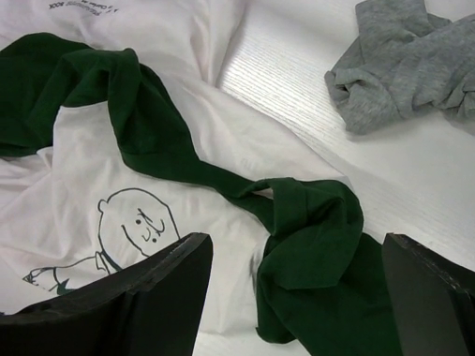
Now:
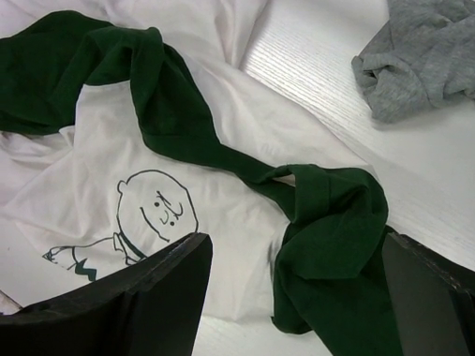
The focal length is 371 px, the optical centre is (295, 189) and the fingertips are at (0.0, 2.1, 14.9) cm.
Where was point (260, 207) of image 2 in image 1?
[241, 221]
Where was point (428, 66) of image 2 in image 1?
[397, 79]
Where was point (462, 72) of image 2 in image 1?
[428, 85]
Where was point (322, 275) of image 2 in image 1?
[303, 285]
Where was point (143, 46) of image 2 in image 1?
[120, 68]
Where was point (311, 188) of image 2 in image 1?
[289, 200]
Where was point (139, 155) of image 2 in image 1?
[118, 173]
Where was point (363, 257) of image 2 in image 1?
[341, 265]
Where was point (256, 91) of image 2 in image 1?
[233, 107]
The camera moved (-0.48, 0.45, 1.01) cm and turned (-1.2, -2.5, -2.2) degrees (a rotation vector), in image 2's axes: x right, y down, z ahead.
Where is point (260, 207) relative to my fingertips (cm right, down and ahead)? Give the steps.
Match in image 1: (241, 221)
Lens distortion: small
Corrected for the turn = (241, 221) rotated by (1.2, 2.5, 2.2) degrees = (256, 211)
Disparity in x = 256 - 260 = -4 px, too small to triangulate
Depth ≈ 34.7 cm
Right of the camera = (x - centre x) * depth / focal length = (260 - 295) * 34.7 / 371 = -3.3 cm
Down from the camera = (y - centre y) * depth / focal length = (207 - 189) * 34.7 / 371 = 1.7 cm
Offset = (right, down, depth) - fingertips = (-3.3, 1.7, 34.7) - (0.0, 2.1, 14.9) = (-3.3, -0.4, 19.8) cm
Would the fingertips close on that exact spot? no
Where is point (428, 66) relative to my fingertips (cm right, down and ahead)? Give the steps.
Match in image 1: (397, 79)
Lens distortion: small
Corrected for the turn = (397, 79) rotated by (1.2, 2.5, 2.2) degrees = (420, 73)
Disparity in x = 420 - 428 = -8 px, too small to triangulate
Depth ≈ 32.9 cm
Right of the camera ≈ 11.9 cm
Down from the camera ≈ -11.1 cm
Offset = (right, down, depth) - fingertips = (11.9, -11.1, 32.9) - (0.0, 2.1, 14.9) = (11.9, -13.2, 18.0) cm
Would the fingertips close on that exact spot? no
